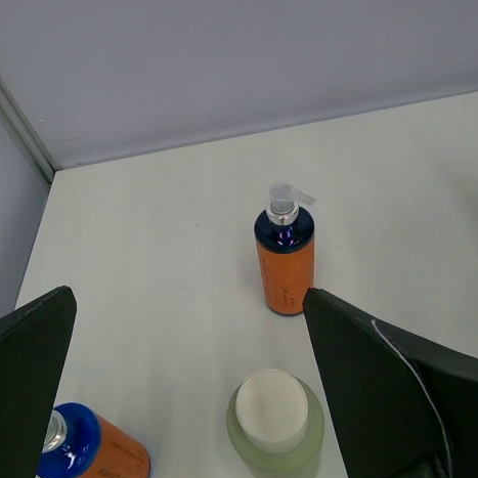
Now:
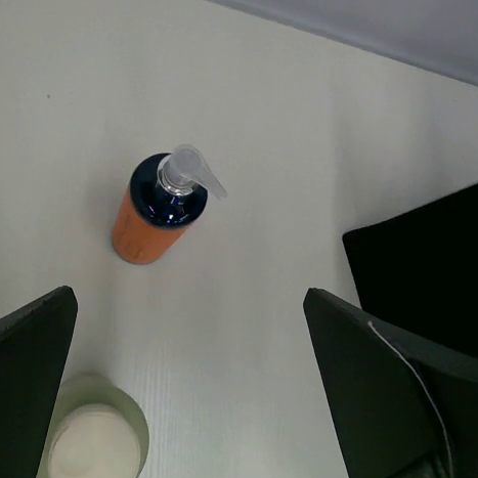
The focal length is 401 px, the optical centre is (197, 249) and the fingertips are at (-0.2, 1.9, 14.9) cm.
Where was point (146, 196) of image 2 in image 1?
[272, 237]
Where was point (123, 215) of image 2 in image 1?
[261, 264]
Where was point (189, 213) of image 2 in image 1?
[304, 234]
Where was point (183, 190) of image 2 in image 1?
[291, 216]
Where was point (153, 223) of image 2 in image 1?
[280, 251]
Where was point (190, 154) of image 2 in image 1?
[281, 186]
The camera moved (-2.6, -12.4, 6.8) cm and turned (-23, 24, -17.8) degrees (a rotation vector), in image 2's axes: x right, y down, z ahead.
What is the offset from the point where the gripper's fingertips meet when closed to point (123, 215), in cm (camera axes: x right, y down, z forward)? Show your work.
In image 1: (261, 264)
Lens distortion: small
With the camera's turn undone = (261, 264) rotated by (23, -24, 17.8) degrees = (108, 88)
Parallax in y = 88 - 215 = -127 px
Pixels from centre = 88 - 249 = -161 px
Depth = (focal length * move down - pixels from centre * move ahead) / parallax = (401 * (-12.4) - (-161) * 6.8) / (-127) = (-4972.4 - (-1094.8)) / (-127) = -3877.6 / (-127) = 30.5 cm
Right of the camera = (x - centre x) * depth / focal length = (123 - 197) * 30.5 / 401 = -5.6 cm
Down from the camera = (y - centre y) * depth / focal length = (215 - 249) * 30.5 / 401 = -2.6 cm
From the fingertips = (right, down, depth) - fingertips = (-5.6, -2.6, 30.5) - (-0.2, 1.9, 14.9) = (-5.4, -4.5, 15.6) cm
Is that point where the fingertips would close? no
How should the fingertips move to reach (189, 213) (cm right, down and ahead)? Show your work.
In image 1: (304, 234)
Lens distortion: small
With the camera's turn undone = (304, 234) rotated by (23, -24, 17.8) degrees = (162, 74)
Parallax in y = 74 - 213 = -139 px
Pixels from centre = 74 - 249 = -175 px
Depth = (focal length * move down - pixels from centre * move ahead) / parallax = (401 * (-12.4) - (-175) * 6.8) / (-139) = (-4972.4 - (-1190)) / (-139) = -3782.4 / (-139) = 27.2 cm
Right of the camera = (x - centre x) * depth / focal length = (189 - 197) * 27.2 / 401 = -0.5 cm
Down from the camera = (y - centre y) * depth / focal length = (213 - 249) * 27.2 / 401 = -2.4 cm
From the fingertips = (right, down, depth) - fingertips = (-0.5, -2.4, 27.2) - (-0.2, 1.9, 14.9) = (-0.3, -4.3, 12.3) cm
Is that point where the fingertips would close? no
